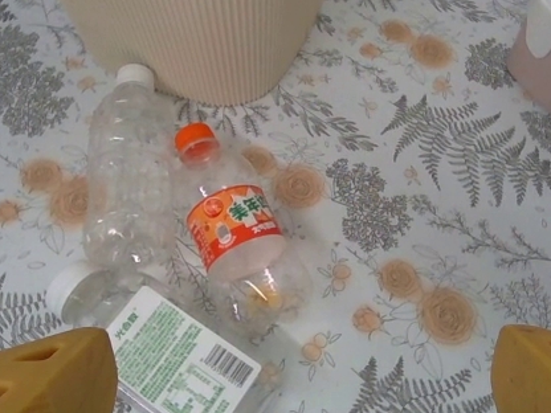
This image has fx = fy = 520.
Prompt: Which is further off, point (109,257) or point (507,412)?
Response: Point (109,257).

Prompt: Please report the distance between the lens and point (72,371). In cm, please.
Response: It's 8.2 centimetres away.

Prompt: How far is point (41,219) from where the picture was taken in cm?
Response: Point (41,219) sits about 41.2 centimetres away.

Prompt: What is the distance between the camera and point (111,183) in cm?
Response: 36.1 centimetres from the camera.

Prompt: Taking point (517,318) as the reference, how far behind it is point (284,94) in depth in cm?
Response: Around 9.5 centimetres, I think.

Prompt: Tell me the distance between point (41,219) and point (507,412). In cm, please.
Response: 39.1 centimetres or so.

